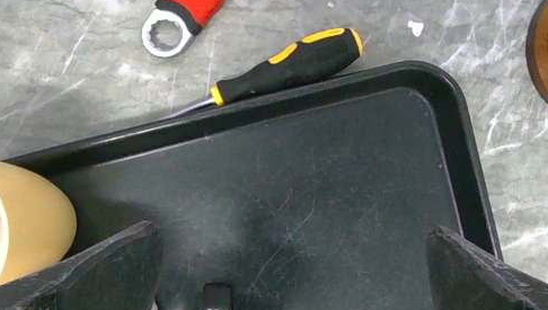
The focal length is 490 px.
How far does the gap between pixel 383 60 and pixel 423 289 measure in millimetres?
167

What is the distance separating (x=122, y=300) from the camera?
119 mm

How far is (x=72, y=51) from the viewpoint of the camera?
0.340m

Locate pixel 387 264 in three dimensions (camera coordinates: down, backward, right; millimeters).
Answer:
(79, -342, 82)

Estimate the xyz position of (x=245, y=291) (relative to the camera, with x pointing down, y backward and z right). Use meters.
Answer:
(0.096, -0.340, -0.019)

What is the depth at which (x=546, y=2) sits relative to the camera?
1.112 ft

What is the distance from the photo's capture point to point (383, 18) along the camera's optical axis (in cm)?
34.6

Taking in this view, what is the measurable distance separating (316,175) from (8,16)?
9.12 inches

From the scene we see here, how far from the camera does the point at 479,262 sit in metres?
0.103

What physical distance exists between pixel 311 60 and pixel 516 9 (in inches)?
6.47

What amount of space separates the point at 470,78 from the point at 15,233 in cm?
30.2

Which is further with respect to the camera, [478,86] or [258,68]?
[478,86]

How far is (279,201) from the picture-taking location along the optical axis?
34.1 centimetres

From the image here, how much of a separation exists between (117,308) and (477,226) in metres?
0.279

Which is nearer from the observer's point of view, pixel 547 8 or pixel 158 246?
pixel 158 246

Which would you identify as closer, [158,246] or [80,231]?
[158,246]

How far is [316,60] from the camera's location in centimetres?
31.6

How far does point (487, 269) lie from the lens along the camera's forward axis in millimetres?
99

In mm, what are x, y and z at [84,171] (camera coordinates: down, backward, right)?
(12, -338, -127)

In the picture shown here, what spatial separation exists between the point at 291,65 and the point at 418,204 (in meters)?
0.134

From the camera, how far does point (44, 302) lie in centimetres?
8.8

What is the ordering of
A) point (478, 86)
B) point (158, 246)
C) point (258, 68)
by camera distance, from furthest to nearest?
point (478, 86), point (258, 68), point (158, 246)

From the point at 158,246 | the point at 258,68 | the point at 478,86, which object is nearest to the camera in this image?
the point at 158,246
